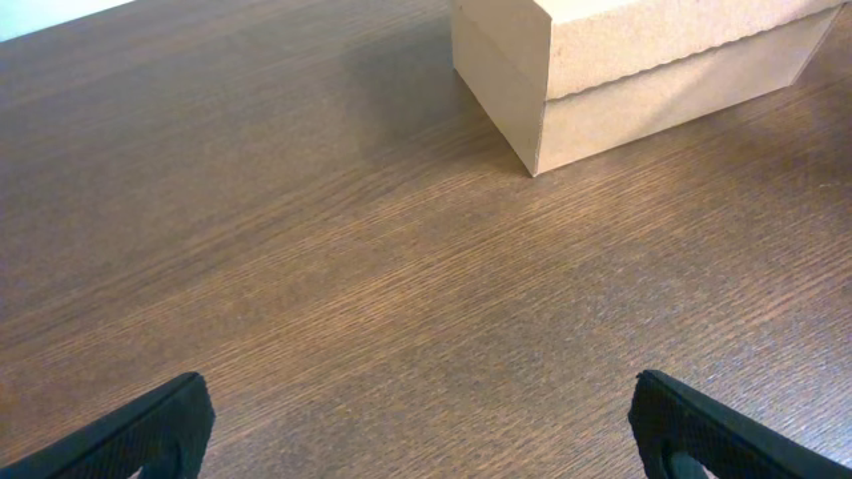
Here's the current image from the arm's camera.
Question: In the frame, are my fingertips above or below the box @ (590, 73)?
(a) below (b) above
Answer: a

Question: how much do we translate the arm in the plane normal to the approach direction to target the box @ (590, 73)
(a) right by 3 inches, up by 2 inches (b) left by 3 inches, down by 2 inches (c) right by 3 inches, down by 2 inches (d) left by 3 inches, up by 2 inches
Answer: a

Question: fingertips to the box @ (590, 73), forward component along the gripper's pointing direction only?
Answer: 6 inches

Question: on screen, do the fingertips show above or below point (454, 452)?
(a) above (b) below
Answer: a

